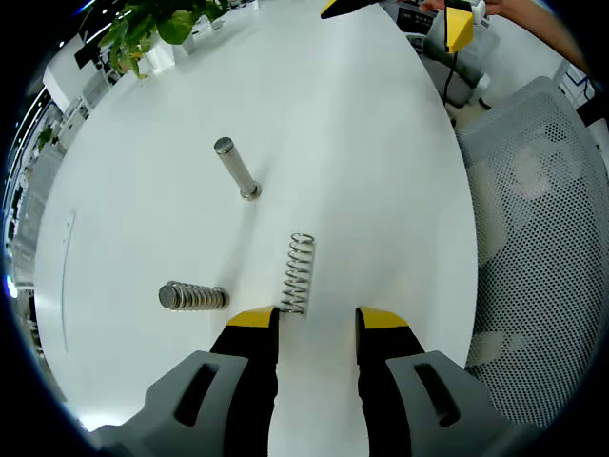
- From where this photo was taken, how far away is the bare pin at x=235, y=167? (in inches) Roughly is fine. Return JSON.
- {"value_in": 5}
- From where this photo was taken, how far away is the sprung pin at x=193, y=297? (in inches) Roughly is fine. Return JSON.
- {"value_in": 3}
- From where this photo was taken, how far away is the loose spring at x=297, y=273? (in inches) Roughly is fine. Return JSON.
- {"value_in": 5}
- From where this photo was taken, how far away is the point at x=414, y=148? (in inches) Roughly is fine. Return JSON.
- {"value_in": 7}
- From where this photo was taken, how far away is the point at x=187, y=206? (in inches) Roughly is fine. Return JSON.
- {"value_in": 6}
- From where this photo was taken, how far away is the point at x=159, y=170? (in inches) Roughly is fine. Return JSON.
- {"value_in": 7}
